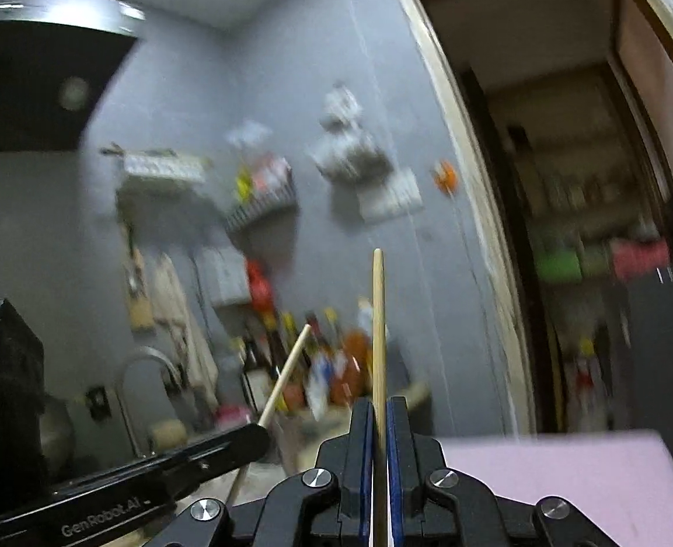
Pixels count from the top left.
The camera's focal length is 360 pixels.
**Question:** The point at (309,391) to the point at (98,178), how far?
a. 0.84 meters
b. 2.98 meters
c. 1.58 meters
**Answer:** a. 0.84 meters

**Question:** How much more remote from the camera is the point at (290,307) than the point at (98,178)?
a. 0.32 meters
b. 0.16 meters
c. 0.11 meters
d. 0.23 meters
**Answer:** a. 0.32 meters

**Question:** What is the distance between the camera and the point at (527,381)?
a. 0.24 meters
b. 0.75 meters
c. 0.42 meters
**Answer:** b. 0.75 meters

